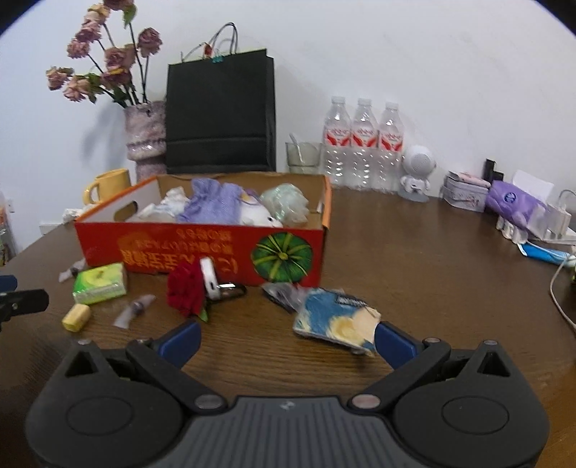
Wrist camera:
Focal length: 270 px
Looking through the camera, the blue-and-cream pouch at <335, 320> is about 205 mm away.
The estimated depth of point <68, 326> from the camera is 195 mm.
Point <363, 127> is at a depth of 537 mm.
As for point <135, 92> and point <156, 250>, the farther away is point <135, 92>.
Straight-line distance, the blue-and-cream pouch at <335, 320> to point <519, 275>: 331 mm.
